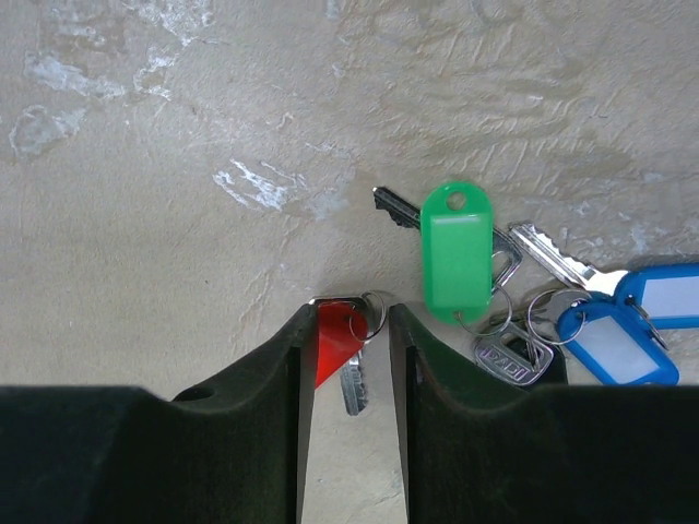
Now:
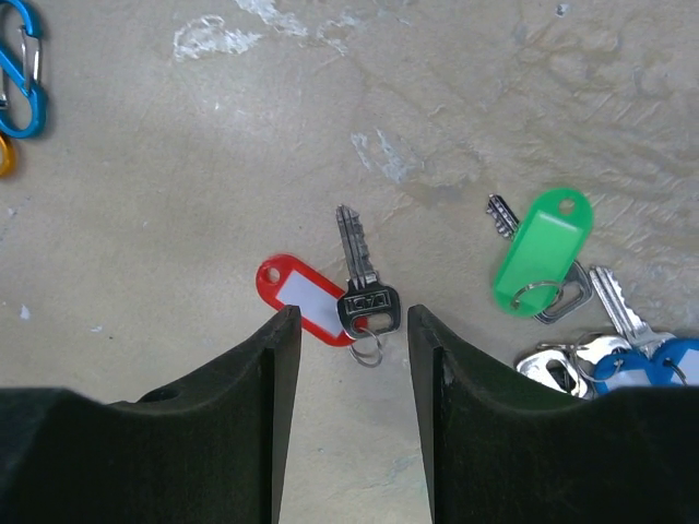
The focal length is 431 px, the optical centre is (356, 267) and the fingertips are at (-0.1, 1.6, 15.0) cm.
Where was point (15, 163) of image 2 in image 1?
out of view
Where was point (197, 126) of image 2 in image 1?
[70, 218]
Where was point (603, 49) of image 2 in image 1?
out of view
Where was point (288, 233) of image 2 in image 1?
[199, 290]
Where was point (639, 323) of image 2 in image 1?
[584, 269]
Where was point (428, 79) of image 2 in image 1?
[261, 91]
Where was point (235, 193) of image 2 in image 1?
[134, 269]
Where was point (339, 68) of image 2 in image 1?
[171, 114]
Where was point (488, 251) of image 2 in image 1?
[397, 245]
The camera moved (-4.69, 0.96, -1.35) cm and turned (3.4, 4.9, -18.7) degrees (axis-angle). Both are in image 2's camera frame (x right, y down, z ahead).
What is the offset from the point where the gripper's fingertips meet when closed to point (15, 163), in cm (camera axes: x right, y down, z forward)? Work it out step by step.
Match in image 1: out of view, so can't triangulate
Depth by eye ≈ 17.7 cm
Right of the camera ≈ -14.3 cm
Down from the camera ≈ -4.4 cm
From the fingertips = (right, down, depth) - fingertips = (-14.3, -4.4, 17.7) - (-0.1, 1.6, 15.0) = (-14.2, -6.0, 2.7) cm
Between the fingers? no
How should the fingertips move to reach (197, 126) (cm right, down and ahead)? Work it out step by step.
Match in image 1: (70, 218)
Lens distortion: small
With the camera's turn undone = (70, 218) rotated by (-3.4, -4.9, 18.7) degrees = (47, 142)
Disparity in x = 47 - 197 = -150 px
Pixels from centre = 47 - 356 = -309 px
Depth = (focal length · move right - pixels from centre · move ahead) / disparity = (431 · (-4.69) - (-309) · (-1.35)) / (-150) = (-2021.39 - 417.15) / (-150) = -2438.54 / (-150) = 16.3 cm
Right of the camera = (x - centre x) · depth / focal length = (197 - 356) · 16.3 / 431 = -6.0 cm
Down from the camera = (y - centre y) · depth / focal length = (126 - 267) · 16.3 / 431 = -5.3 cm
From the fingertips = (right, down, depth) - fingertips = (-6.0, -5.3, 16.3) - (-0.1, 1.6, 15.0) = (-5.9, -6.9, 1.3) cm
Between the fingers? no
